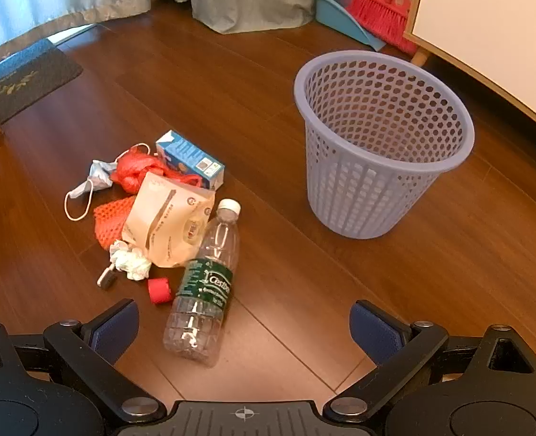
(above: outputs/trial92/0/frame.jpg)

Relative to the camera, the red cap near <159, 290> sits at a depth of 495 mm.
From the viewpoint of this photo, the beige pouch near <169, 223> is 514 mm away.
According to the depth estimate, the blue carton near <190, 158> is 603 mm from the camera.
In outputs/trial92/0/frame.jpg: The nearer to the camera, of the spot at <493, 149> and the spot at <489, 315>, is the spot at <489, 315>.
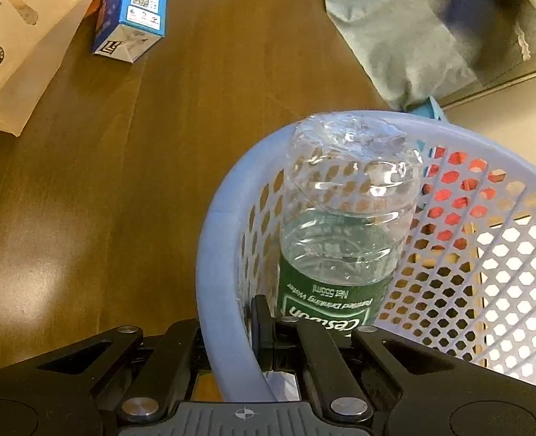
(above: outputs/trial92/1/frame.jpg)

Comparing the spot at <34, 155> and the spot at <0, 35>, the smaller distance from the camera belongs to the spot at <0, 35>.
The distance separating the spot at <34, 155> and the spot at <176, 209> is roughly 119 mm.
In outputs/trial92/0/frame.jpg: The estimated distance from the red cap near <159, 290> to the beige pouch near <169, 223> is 97 mm.
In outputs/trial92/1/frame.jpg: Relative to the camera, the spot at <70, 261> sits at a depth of 204 mm.
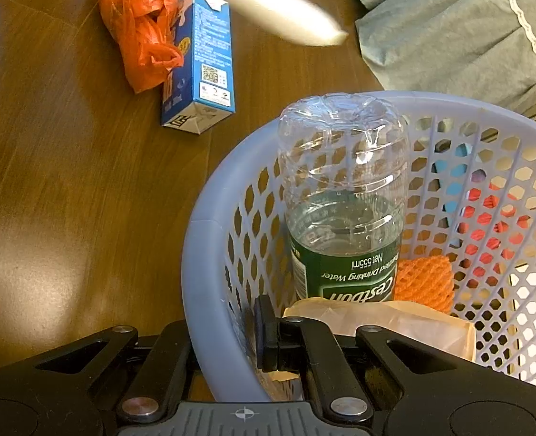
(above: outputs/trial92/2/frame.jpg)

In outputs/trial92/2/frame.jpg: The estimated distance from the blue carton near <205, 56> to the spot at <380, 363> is 346 mm.
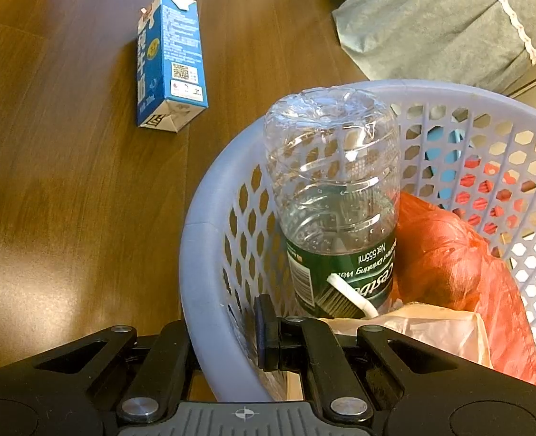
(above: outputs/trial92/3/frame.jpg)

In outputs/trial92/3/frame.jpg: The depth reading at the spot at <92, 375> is 65 mm.
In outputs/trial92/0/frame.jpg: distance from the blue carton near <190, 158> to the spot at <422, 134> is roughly 389 mm
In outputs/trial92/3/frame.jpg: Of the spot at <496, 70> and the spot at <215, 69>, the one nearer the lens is the spot at <215, 69>.
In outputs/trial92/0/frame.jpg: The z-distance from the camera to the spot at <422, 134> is 567 mm.
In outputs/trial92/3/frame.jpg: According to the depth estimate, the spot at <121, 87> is 338 mm from the camera.
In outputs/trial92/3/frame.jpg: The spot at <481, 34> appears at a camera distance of 657 mm.
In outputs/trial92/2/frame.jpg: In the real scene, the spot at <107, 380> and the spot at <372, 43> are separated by 866 mm, point to point.
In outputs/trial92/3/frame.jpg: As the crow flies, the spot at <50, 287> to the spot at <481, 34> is 883 mm.
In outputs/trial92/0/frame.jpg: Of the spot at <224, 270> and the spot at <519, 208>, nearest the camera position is the spot at <224, 270>.
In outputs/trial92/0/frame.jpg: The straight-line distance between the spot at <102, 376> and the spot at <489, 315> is 625 mm.
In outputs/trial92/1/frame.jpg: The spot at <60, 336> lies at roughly 186 mm from the camera.
